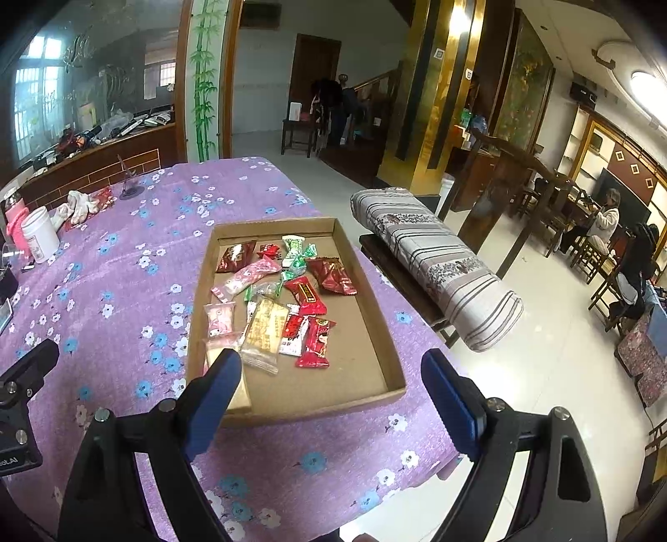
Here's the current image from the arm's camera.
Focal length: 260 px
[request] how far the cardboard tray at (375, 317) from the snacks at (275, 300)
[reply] 12 centimetres
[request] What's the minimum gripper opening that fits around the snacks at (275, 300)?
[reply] 4 centimetres
